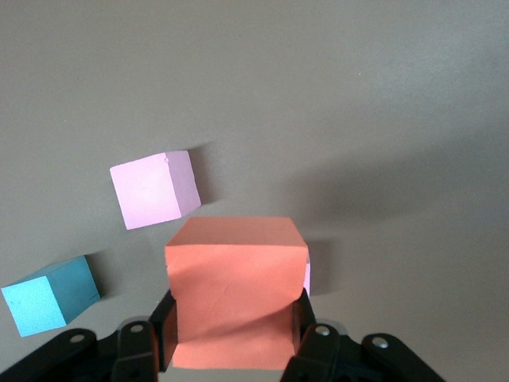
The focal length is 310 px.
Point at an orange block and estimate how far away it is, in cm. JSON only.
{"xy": [237, 268], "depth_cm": 13.3}
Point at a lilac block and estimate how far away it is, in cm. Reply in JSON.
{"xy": [156, 190], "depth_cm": 29.2}
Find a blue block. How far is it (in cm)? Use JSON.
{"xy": [44, 300], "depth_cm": 32.5}
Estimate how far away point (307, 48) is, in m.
0.313
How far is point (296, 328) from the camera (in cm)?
13.4
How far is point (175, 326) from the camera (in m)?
0.141
